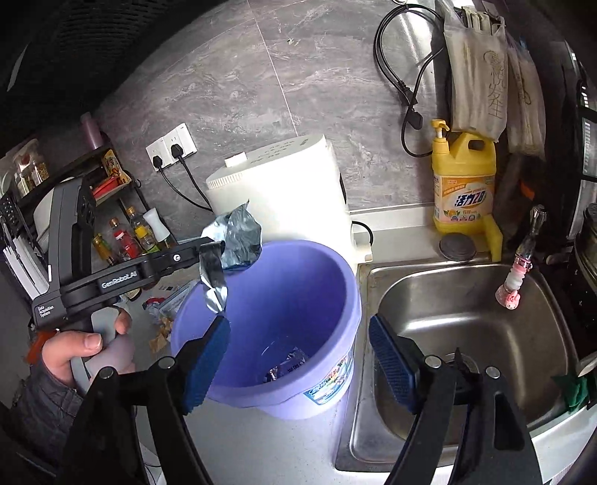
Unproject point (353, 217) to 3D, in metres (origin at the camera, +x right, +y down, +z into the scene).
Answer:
(0.128, -0.090, 0.522)

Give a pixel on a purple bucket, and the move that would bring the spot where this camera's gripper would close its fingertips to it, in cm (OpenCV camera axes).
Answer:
(335, 283), offset (3.7, -0.8, 10.3)

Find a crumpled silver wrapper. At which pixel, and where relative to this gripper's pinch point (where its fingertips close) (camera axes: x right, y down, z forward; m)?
[234,238], offset (-0.054, -0.051, 0.058)

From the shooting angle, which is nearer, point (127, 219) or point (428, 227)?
point (428, 227)

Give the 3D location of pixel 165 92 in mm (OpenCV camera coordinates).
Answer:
(-340, -418, 401)

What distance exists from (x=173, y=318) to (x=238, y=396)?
38.5cm

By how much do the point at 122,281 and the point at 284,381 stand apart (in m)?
0.125

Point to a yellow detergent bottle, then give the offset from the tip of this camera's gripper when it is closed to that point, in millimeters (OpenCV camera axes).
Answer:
(463,183), offset (307, -172, 204)

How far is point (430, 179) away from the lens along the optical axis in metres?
0.423

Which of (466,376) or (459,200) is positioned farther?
(459,200)

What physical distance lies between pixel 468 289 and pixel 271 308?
0.391 meters

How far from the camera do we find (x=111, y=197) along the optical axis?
1.640 ft

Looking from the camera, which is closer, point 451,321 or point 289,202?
point 289,202

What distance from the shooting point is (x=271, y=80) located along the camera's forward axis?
0.368 m

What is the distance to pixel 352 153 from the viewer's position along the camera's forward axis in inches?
17.27

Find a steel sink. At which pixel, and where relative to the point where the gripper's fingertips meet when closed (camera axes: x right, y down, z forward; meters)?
(466, 317), offset (0.378, 0.103, 0.275)

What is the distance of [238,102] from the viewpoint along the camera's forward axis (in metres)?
0.408

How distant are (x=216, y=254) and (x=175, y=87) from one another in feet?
1.711

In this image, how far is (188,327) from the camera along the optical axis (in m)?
0.226

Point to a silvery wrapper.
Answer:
[287,367]

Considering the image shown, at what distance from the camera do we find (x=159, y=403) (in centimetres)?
5.2

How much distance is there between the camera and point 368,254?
0.415m
